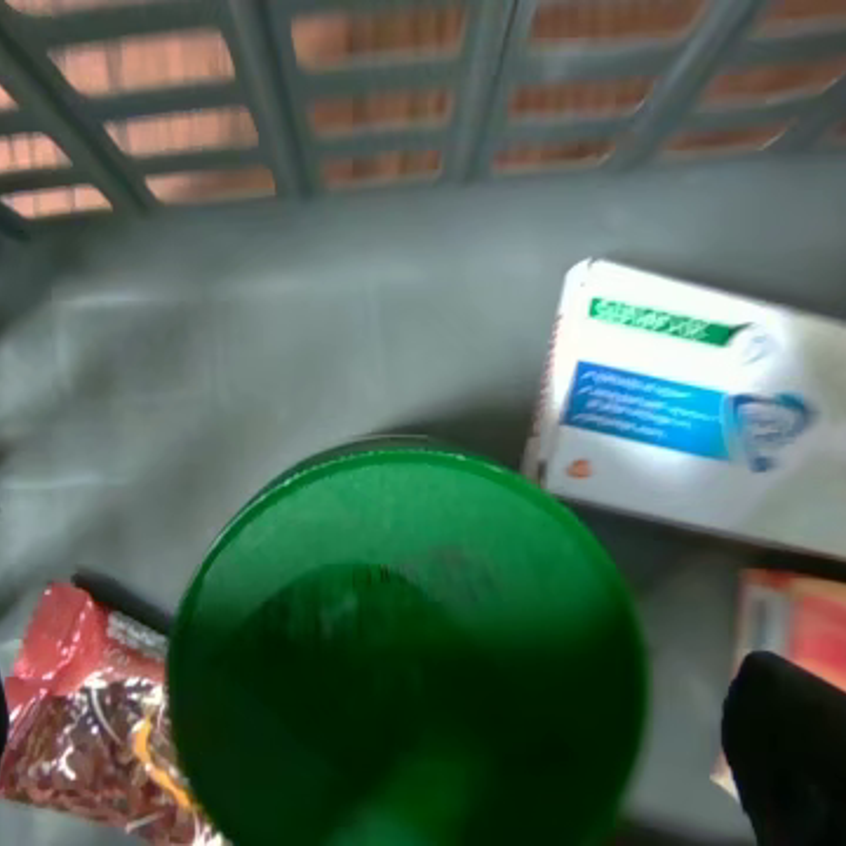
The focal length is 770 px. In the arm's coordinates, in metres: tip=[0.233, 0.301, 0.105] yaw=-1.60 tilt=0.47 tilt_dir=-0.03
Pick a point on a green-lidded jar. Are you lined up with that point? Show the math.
Green-lidded jar: pixel (407, 647)
Where the gripper would land: (350, 680)
Gap right in the image ≈ 0.008 m
Gap up in the image ≈ 0.004 m
Image right, in the arm's axes = (cos(yaw), sin(yaw)) = (cos(-1.60), sin(-1.60)) = (-0.029, -1.000)
Image up, in the arm's axes = (-sin(yaw), cos(yaw)) = (1.000, -0.029)
Move = gap right * image right + gap up * image up = 0.008 * (-0.029, -1.000) + 0.004 * (1.000, -0.029) = (0.004, -0.008) m
New position = tip + move = (0.233, 0.301) + (0.004, -0.008) = (0.237, 0.293) m
Distance to move = sqrt(0.004^2 + (-0.008)^2) = 0.009 m
Lined up (within 0.02 m)? 0.009 < 0.02, so yes
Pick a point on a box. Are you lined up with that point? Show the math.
Box: pixel (753, 421)
Where the gripper would land: (350, 680)
Gap right in the image ≈ 0.083 m
Gap up in the image ≈ 0.035 m
Image right, in the arm's axes = (cos(yaw), sin(yaw)) = (cos(-1.60), sin(-1.60)) = (-0.029, -1.000)
Image up, in the arm's axes = (-sin(yaw), cos(yaw)) = (1.000, -0.029)
Move = gap right * image right + gap up * image up = 0.083 * (-0.029, -1.000) + 0.035 * (1.000, -0.029) = (0.033, -0.084) m
New position = tip + move = (0.233, 0.301) + (0.033, -0.084) = (0.266, 0.217) m
Distance to move = sqrt(0.033^2 + (-0.084)^2) = 0.090 m
Lined up (within 0.02 m)? 0.090 >= 0.02, so no
